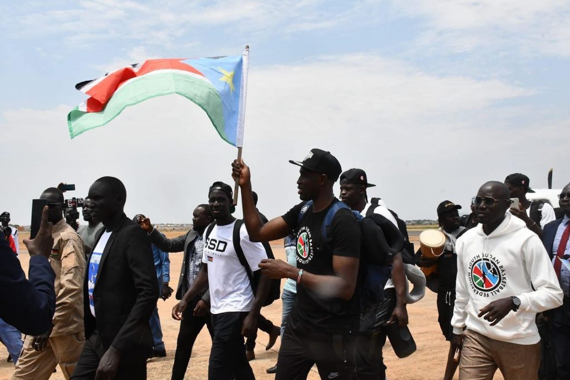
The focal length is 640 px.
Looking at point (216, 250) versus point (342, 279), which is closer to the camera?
point (342, 279)

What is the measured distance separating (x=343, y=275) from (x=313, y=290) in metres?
0.23

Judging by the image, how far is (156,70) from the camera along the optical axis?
4.99 metres

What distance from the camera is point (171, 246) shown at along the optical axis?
7637 mm

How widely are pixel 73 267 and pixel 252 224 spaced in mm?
1860

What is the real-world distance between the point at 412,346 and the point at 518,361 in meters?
1.19

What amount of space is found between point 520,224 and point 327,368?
1835 millimetres

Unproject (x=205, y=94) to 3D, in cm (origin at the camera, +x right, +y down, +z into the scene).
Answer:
(-61, -74, 495)

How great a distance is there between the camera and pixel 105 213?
476cm

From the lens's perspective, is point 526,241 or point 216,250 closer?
point 526,241

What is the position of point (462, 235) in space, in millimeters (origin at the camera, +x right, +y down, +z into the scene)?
(1474, 374, 5312)

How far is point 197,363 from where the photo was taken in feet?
26.6

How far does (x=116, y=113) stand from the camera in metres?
4.77

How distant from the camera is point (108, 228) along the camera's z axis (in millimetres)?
4848

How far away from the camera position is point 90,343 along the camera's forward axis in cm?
465

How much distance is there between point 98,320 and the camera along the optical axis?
4.57m

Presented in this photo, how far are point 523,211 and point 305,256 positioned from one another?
2.28 m

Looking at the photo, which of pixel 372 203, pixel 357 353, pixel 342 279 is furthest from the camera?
pixel 372 203

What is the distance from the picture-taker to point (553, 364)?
5.61 metres

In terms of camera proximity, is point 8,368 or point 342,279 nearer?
point 342,279

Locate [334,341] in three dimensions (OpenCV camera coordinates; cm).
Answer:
(34, 105, 441)

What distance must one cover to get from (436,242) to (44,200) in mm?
4305

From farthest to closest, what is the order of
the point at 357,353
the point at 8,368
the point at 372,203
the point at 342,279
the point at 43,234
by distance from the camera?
the point at 8,368 > the point at 372,203 > the point at 357,353 > the point at 342,279 > the point at 43,234
